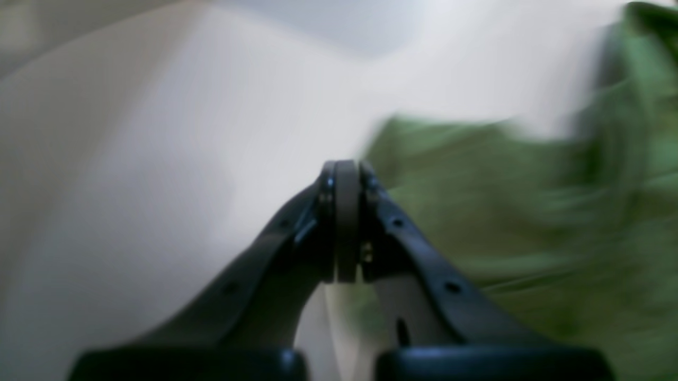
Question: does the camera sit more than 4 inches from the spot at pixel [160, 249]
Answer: yep

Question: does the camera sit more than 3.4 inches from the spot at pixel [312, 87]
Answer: yep

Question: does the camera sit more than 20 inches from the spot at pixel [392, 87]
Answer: nope

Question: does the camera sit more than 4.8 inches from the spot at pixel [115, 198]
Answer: yep

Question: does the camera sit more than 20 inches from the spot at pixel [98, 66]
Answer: nope

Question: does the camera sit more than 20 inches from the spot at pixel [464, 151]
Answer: nope

